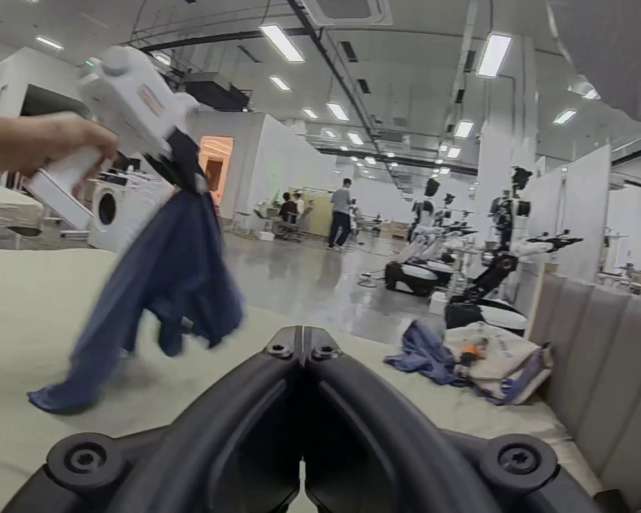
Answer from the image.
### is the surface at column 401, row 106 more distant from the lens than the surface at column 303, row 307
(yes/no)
Yes

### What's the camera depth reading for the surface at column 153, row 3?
It's 5.00 meters away.

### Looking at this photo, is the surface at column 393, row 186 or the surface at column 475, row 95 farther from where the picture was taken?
That's the surface at column 393, row 186.

